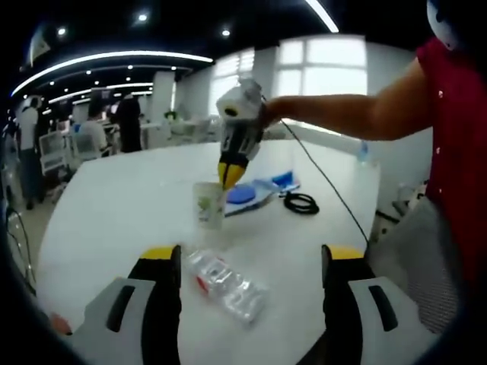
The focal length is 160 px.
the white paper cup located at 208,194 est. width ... 5.4 cm
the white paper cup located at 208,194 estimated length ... 7.9 cm
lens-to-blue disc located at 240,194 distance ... 46.5 cm
